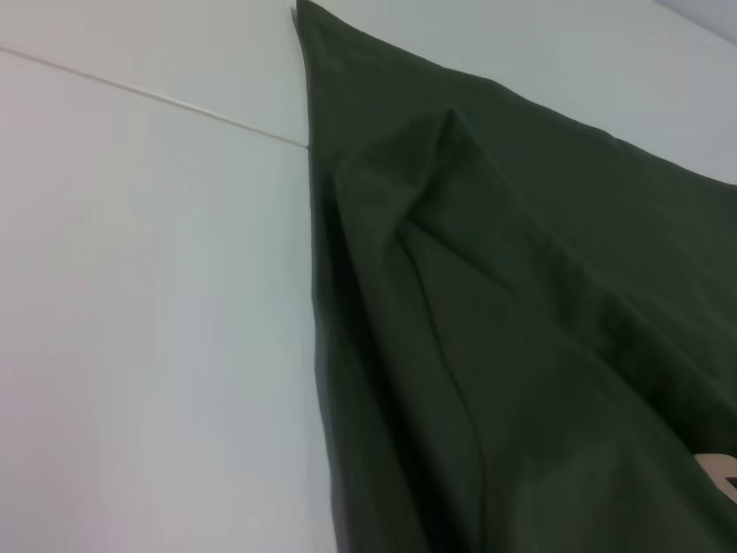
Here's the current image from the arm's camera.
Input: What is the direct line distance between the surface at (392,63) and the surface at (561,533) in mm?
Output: around 294 millimetres
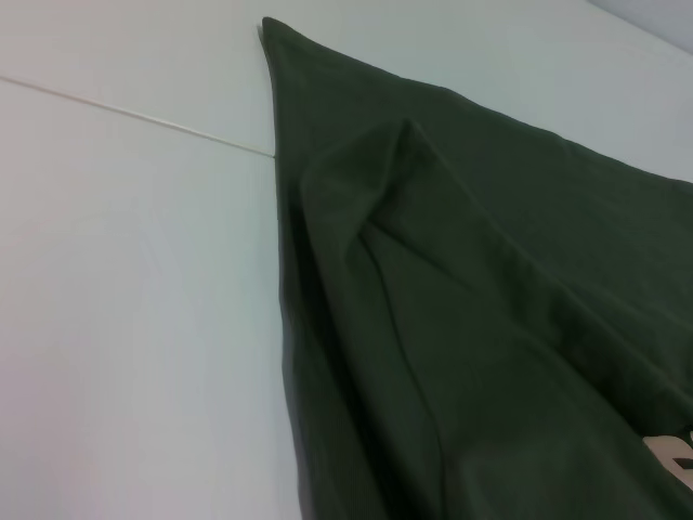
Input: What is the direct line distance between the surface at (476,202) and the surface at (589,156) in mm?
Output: around 198 millimetres
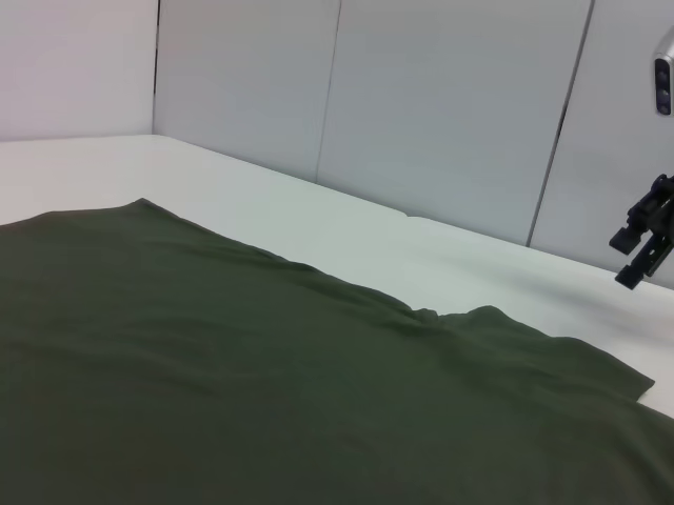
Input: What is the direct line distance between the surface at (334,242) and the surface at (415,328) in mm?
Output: around 253 millimetres
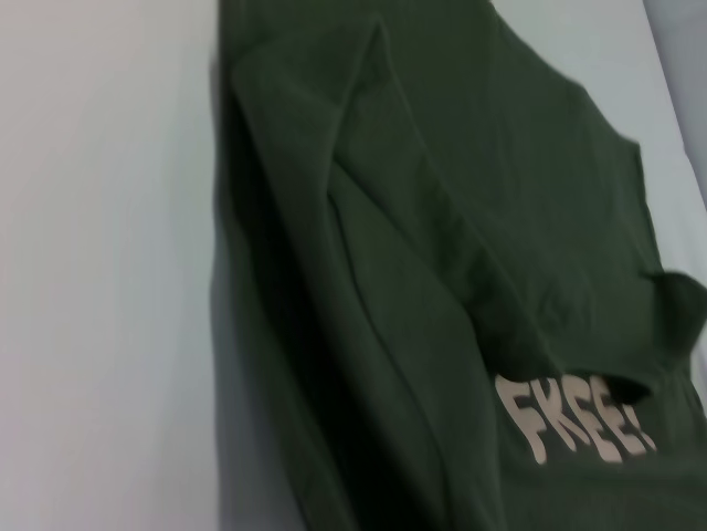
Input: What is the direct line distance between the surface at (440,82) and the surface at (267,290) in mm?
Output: around 218 millimetres
